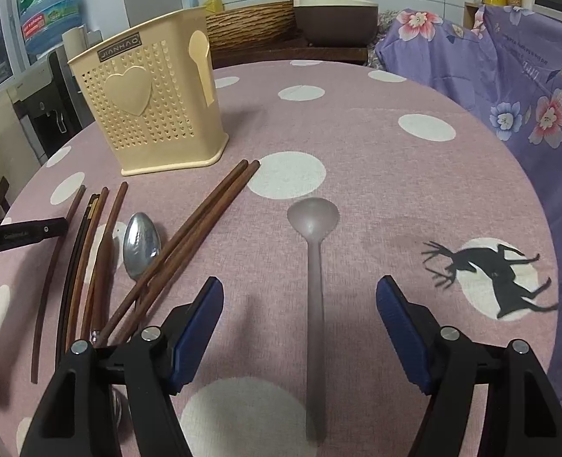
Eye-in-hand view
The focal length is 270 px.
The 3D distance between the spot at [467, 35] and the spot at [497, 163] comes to 61.2cm.
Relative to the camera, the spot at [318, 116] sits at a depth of 30.3cm.
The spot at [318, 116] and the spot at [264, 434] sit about 31.5cm from each other.
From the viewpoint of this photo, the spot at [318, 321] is 14.3cm away.
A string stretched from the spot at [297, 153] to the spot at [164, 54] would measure 15.6cm.
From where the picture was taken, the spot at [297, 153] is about 25.2cm away.
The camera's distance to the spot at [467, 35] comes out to 46.6cm.
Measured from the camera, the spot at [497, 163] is 20.7cm away.
